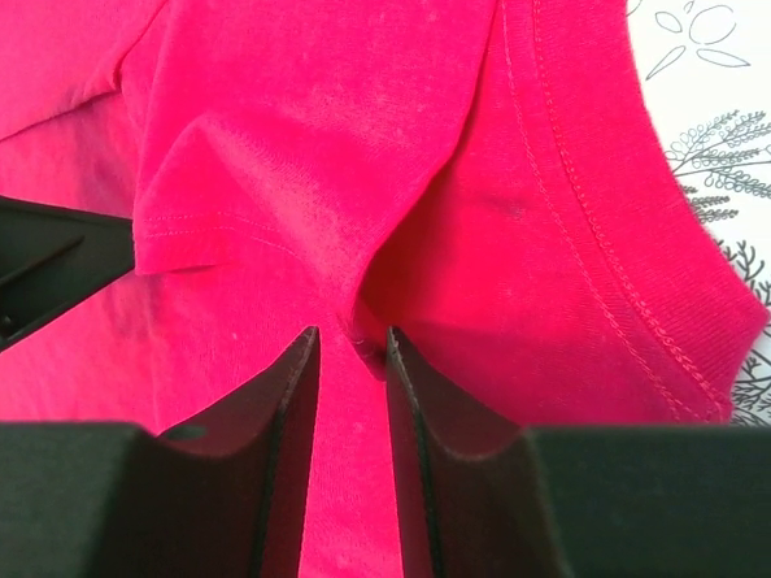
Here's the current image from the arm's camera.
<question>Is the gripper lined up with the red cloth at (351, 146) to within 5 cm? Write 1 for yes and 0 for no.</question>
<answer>1</answer>
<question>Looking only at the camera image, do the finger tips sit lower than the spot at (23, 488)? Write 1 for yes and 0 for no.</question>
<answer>0</answer>
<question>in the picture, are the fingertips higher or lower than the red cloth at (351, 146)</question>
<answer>lower</answer>
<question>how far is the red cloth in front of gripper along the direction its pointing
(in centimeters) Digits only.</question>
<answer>5.1</answer>
